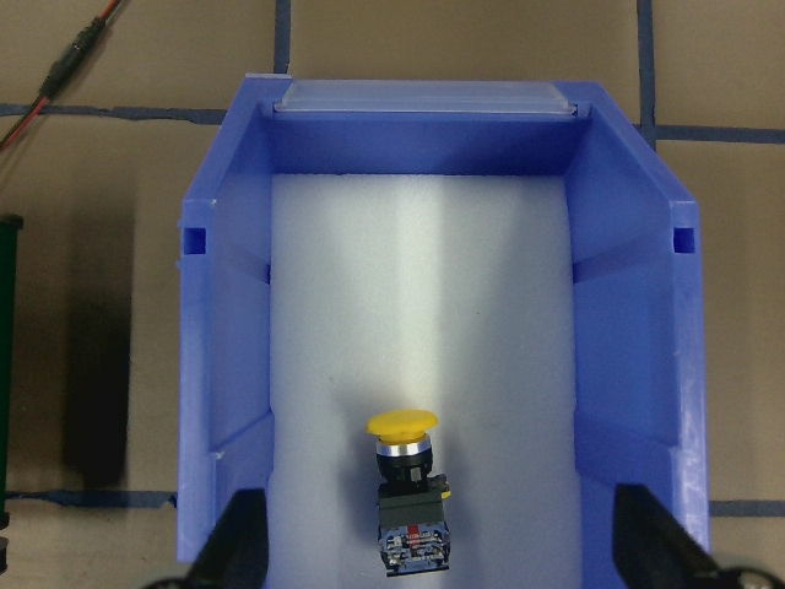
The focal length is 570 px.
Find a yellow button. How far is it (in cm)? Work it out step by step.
Location: (405, 426)
Endpoints: (367, 427), (429, 427)
Apparent size = 429 - 367 = 62 px
Physical size ~ 3.3 cm
Depth = focal length * physical size / apparent size = 570 * 3.3 / 62 = 30.3 cm
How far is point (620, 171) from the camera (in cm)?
27.1
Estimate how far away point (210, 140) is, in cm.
36.4
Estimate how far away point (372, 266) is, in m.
0.331
